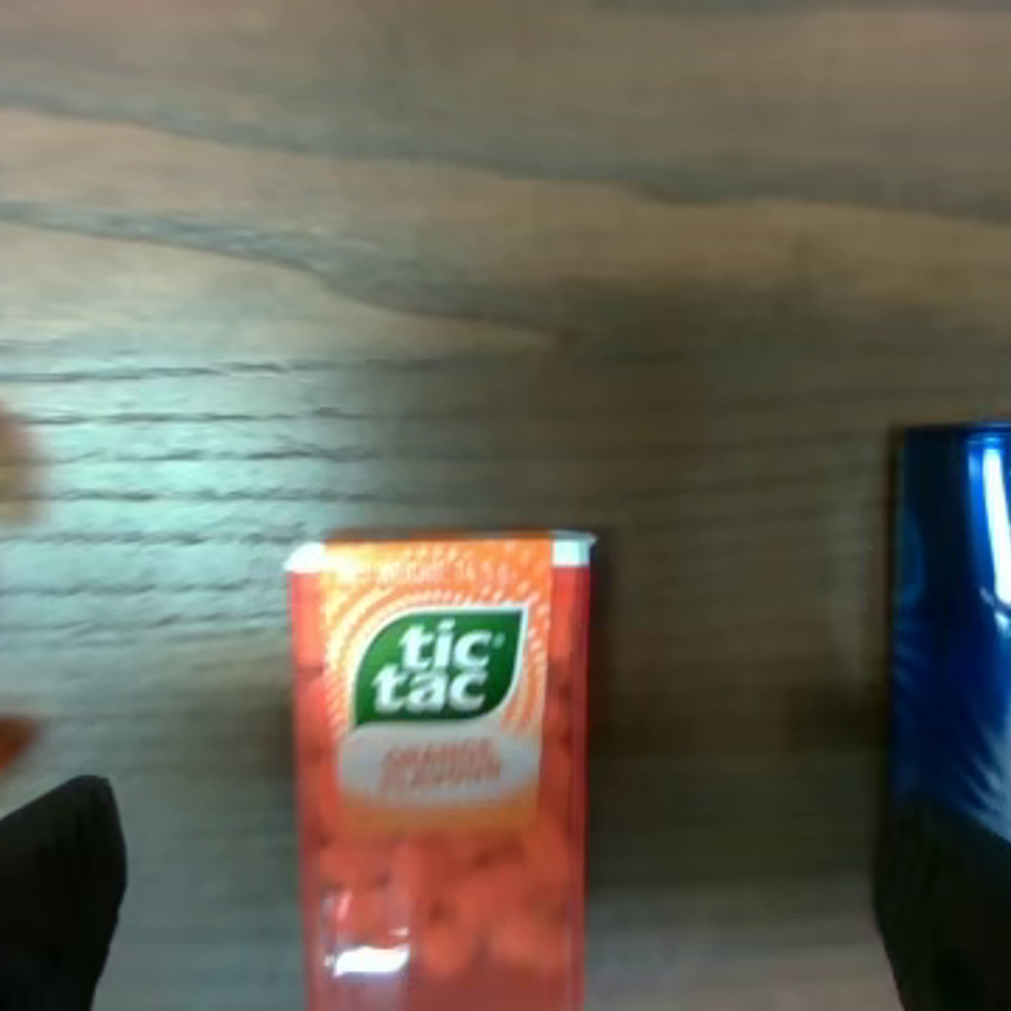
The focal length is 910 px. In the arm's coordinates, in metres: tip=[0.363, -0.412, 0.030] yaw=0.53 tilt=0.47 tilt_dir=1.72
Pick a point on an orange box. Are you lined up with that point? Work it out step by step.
Orange box: at (439, 619)
Spot straight below the gripper: (472, 810)
Gap right in the image ~ -0.003 m
Gap up in the image ~ 0.022 m
Image right, in the arm's axes = (cos(yaw), sin(yaw)) = (cos(0.53), sin(0.53)) = (0.863, 0.506)
Image up, in the arm's axes = (-sin(yaw), cos(yaw)) = (-0.506, 0.863)
Move = gap right * image right + gap up * image up = -0.003 * (0.863, 0.506) + 0.022 * (-0.506, 0.863) = (-0.014, 0.017) m
Target = tip + move = (0.363, -0.412) + (-0.014, 0.017) = (0.349, -0.395) m
Distance to move = sqrt((-0.014)**2 + 0.017**2) = 0.022 m
Lined up (within 0.02 m)? 0.022 >= 0.02, so no
